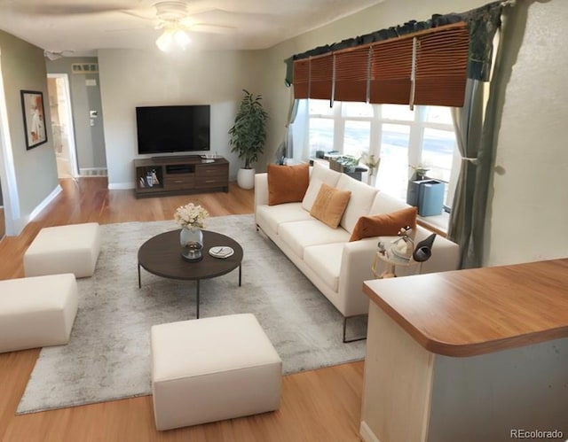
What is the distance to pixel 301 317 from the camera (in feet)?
11.3

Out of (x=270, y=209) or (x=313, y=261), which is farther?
(x=270, y=209)

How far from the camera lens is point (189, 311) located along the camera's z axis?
3.52 meters

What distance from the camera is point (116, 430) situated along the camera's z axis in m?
2.30

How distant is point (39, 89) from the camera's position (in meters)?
6.70

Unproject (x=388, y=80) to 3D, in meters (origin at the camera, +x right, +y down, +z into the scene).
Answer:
(0.96, -1.30, 4.16)

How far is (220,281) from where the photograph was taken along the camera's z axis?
161 inches

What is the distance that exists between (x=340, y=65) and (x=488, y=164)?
2485mm

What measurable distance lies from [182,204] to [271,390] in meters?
4.97

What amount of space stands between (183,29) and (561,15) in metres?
3.44

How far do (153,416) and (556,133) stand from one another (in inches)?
108

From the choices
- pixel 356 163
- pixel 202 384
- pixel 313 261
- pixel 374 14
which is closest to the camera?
pixel 202 384

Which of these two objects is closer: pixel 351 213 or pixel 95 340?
pixel 95 340

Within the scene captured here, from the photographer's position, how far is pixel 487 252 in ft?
10.4

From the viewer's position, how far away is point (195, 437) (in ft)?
7.45

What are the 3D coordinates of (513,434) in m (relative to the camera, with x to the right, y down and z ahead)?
(1.00, 0.94, 1.97)

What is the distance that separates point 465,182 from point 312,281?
1403 millimetres

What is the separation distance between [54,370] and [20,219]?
3379 millimetres

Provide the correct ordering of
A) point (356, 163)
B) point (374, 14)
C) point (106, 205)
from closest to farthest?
point (374, 14) < point (356, 163) < point (106, 205)

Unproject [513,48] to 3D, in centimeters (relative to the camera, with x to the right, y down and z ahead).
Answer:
(144, -109, 282)

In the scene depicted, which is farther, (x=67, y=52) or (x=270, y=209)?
(x=67, y=52)

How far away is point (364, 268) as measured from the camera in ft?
10.1

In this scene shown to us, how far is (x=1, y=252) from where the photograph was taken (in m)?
4.77
